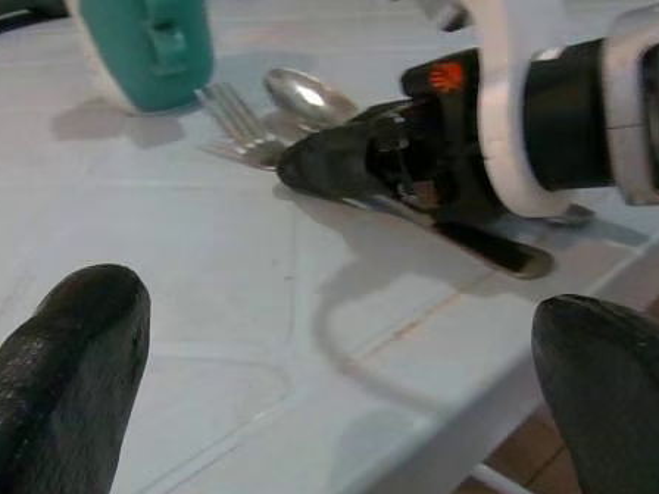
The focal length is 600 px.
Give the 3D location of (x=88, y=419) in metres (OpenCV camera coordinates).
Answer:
(-0.030, 0.022, 0.072)

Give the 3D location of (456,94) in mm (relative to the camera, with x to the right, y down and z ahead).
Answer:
(42, -50, 199)

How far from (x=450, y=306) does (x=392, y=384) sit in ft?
0.129

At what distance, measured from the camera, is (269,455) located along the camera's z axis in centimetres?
15.5

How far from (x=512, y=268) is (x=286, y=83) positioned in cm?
17.1

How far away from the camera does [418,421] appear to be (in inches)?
6.39

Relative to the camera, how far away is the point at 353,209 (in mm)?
253

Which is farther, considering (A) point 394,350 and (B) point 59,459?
(A) point 394,350

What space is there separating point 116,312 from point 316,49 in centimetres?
39.7

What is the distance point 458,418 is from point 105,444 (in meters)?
0.114

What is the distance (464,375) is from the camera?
0.573ft

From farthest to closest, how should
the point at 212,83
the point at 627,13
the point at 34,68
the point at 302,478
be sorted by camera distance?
the point at 34,68 > the point at 212,83 > the point at 627,13 > the point at 302,478

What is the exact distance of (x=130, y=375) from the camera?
3.58 inches

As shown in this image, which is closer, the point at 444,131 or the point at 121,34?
the point at 444,131

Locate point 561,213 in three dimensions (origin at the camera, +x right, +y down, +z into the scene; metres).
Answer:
(0.081, -0.012, 0.212)

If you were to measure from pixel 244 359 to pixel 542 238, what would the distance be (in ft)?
0.390

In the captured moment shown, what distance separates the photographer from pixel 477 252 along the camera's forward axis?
0.220 m

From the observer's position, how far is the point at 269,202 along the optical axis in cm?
26.4

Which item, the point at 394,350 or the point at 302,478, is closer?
the point at 302,478

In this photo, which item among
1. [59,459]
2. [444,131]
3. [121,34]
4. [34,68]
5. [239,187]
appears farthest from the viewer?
[34,68]

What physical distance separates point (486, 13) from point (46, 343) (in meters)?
0.161

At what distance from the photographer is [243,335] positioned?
19.4 centimetres

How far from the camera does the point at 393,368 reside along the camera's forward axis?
0.587 ft
